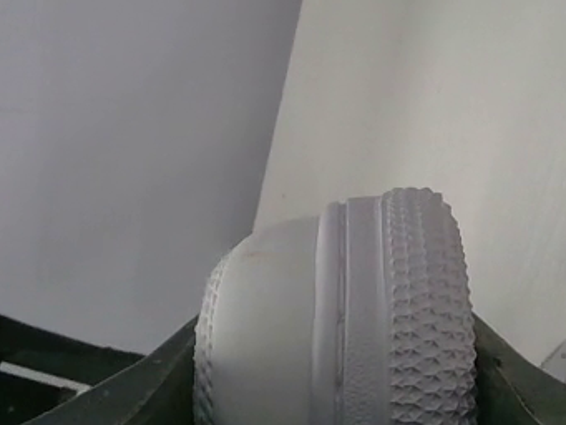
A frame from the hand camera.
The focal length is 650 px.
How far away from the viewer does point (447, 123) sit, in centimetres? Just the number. 45.1
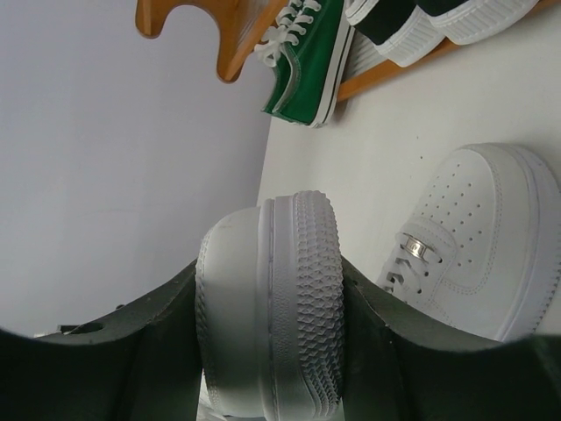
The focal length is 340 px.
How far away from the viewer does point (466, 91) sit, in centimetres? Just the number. 30.5
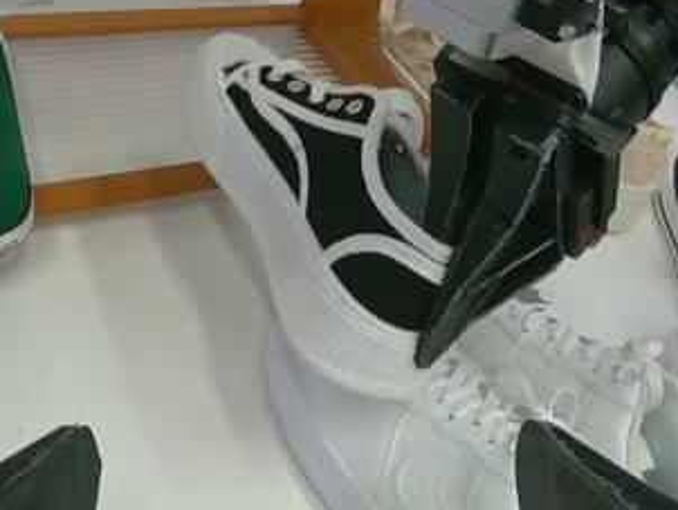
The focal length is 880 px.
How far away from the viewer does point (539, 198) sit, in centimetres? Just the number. 35.0
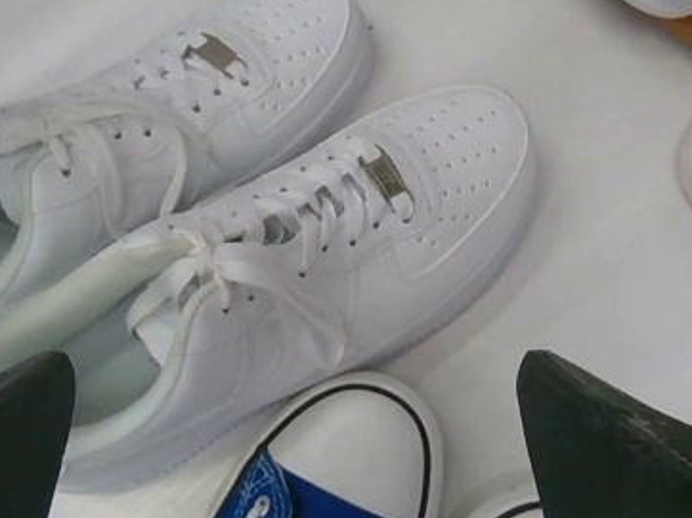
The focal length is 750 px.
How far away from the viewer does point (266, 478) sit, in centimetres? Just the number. 31.1
